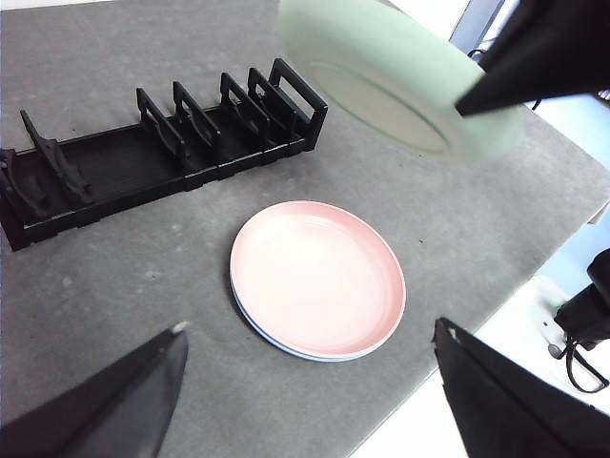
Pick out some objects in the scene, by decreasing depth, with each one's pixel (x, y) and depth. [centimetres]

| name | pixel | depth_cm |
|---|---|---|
| pink plate | [315, 279] | 50.7 |
| black dish rack | [50, 188] | 47.6 |

